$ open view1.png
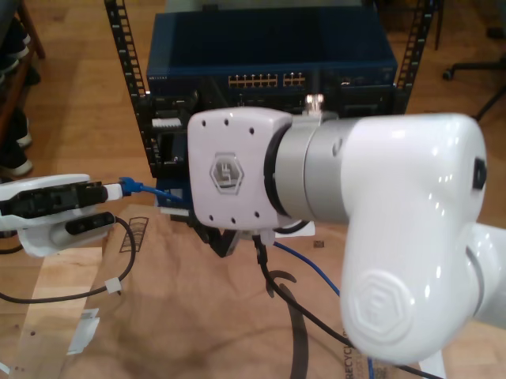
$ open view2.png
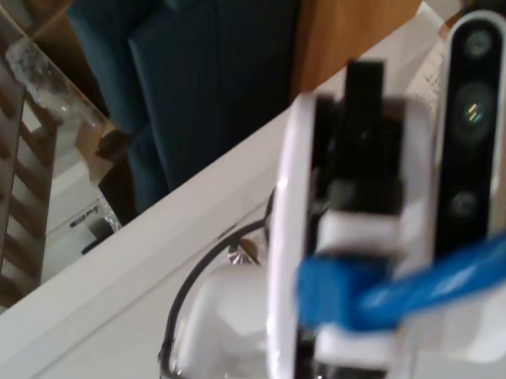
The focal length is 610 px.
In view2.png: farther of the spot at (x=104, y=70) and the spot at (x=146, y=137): the spot at (x=146, y=137)
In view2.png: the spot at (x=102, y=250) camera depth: 5.0 feet
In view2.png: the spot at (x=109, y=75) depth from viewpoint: 6.8 feet
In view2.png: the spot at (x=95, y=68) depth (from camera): 6.7 feet
